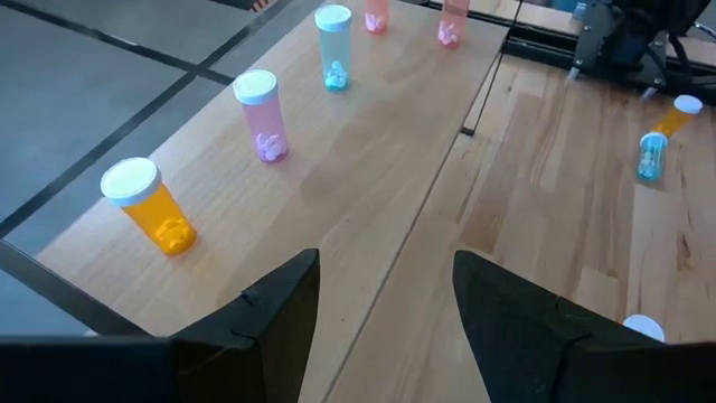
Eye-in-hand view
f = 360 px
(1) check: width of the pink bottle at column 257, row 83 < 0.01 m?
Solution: no
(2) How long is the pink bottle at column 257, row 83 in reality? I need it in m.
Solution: Maybe 0.06 m.
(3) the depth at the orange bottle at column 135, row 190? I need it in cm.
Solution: It's about 17 cm away.
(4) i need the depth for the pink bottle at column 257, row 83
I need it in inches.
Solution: It's 9 in away.
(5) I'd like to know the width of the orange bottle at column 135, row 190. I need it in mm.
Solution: Best guess: 23 mm.
